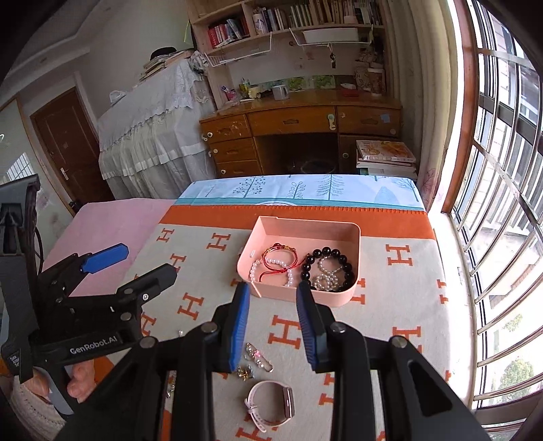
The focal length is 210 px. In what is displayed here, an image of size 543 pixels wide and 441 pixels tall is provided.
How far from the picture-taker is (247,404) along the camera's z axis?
0.194 m

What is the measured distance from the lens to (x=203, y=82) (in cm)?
114.3

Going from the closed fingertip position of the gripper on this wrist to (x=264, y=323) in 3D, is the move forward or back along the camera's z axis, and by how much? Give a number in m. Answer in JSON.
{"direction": "forward", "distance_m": 0.155}

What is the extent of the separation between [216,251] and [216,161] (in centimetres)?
112.7

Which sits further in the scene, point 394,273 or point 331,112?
point 331,112

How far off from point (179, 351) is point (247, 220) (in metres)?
0.393

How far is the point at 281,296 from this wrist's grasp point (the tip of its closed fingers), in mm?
173

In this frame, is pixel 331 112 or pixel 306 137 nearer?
pixel 331 112

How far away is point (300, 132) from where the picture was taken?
103.0 cm

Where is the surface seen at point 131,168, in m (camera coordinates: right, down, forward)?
(-1.231, -0.576, 1.450)

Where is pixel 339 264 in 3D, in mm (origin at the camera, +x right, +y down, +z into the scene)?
(109, 49, 321)

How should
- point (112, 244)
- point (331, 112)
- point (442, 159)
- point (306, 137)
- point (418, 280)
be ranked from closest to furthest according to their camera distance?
point (418, 280) < point (442, 159) < point (112, 244) < point (331, 112) < point (306, 137)

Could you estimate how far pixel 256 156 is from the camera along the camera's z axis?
4.065ft

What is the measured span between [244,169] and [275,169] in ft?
0.723

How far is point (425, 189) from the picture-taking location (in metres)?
0.583

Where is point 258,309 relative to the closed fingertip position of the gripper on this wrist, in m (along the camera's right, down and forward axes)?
(-0.023, 0.079, 0.173)

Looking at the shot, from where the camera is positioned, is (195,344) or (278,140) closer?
(195,344)

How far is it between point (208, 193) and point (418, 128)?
0.898 metres

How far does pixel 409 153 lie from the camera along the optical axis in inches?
27.49

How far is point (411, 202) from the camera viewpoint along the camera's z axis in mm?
381

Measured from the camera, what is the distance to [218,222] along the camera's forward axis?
0.468 meters

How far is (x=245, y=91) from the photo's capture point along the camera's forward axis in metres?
1.280

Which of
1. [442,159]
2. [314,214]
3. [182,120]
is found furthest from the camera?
[182,120]

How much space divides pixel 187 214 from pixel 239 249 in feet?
0.732

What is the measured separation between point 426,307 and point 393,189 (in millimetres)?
291

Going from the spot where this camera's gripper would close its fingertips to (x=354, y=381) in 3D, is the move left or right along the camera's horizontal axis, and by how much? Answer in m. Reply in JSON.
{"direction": "right", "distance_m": 0.025}

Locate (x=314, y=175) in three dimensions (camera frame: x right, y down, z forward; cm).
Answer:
(11.1, -15.1, 52.0)
